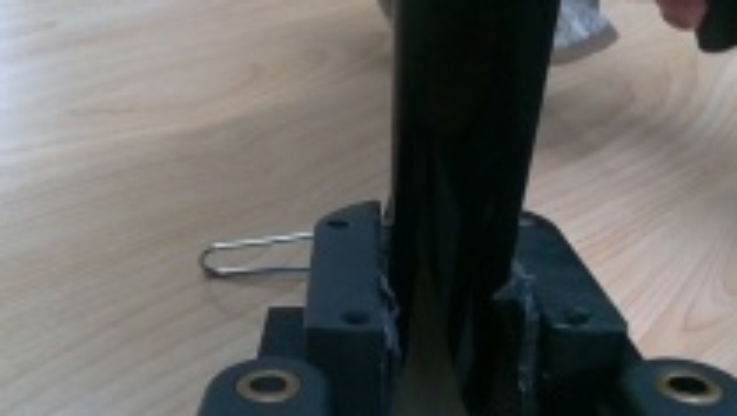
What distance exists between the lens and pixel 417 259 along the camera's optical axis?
3.49 inches

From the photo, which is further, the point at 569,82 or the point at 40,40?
the point at 569,82

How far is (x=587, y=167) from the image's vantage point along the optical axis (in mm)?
407

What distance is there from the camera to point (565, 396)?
0.259 ft

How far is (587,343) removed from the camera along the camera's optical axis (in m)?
0.077

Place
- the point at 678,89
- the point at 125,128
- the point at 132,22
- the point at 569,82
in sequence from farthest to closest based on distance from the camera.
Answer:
the point at 678,89, the point at 569,82, the point at 132,22, the point at 125,128

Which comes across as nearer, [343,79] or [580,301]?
[580,301]

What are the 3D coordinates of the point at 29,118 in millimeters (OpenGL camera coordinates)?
(-135, 36, -305)

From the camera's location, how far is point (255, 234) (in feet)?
0.985

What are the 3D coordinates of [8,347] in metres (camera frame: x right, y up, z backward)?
(-0.112, -0.044, -0.234)

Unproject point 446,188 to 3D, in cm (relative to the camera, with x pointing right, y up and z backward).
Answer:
(0.8, 0.2, -8.3)

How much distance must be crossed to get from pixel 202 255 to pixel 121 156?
5.7 cm

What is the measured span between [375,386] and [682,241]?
0.346 metres

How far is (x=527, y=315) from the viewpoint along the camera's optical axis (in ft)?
0.271

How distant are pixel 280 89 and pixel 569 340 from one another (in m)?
0.308

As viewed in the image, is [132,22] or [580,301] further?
[132,22]

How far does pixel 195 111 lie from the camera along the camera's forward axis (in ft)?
1.115

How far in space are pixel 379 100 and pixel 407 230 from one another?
307 millimetres

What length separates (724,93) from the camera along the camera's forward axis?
52.2 cm

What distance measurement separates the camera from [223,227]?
0.298m

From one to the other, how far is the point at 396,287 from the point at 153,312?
186mm

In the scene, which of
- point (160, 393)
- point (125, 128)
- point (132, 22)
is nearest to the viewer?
point (160, 393)

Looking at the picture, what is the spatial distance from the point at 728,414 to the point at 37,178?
0.268 meters
